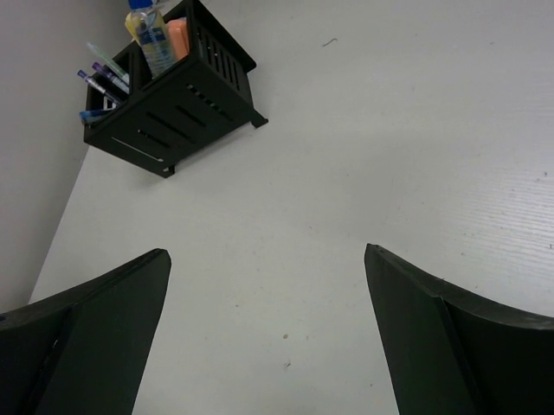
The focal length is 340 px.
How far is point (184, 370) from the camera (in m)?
0.398
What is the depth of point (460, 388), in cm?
7.2
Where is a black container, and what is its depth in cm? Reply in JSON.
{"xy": [174, 114], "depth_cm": 39.5}
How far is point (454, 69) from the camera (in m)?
0.334
